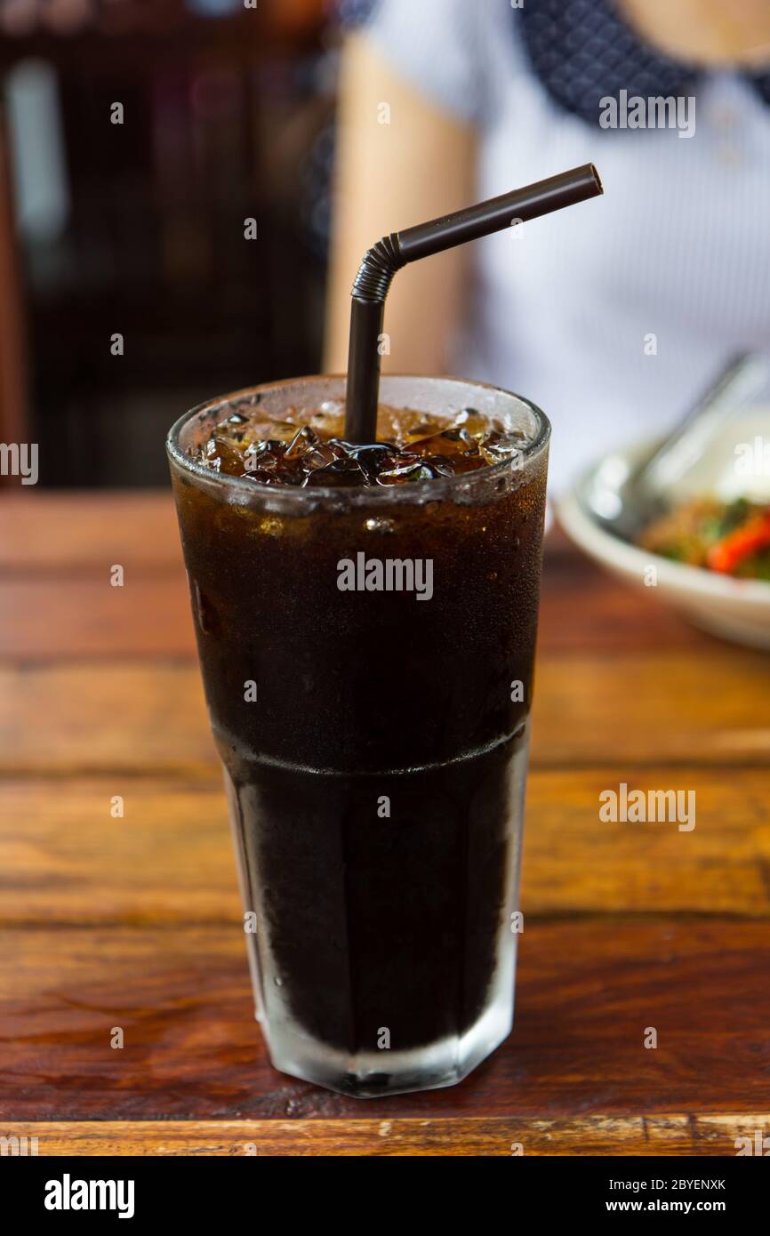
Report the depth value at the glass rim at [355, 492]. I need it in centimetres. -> 40.4 cm.
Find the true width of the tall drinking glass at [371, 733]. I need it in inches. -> 2.8 in.
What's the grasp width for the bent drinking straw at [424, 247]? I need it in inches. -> 0.3 in.
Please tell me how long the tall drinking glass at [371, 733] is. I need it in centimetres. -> 16.3 cm.
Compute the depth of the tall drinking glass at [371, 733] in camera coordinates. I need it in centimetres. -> 42.7 cm.
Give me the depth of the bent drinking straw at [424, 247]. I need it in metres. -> 0.420 m.
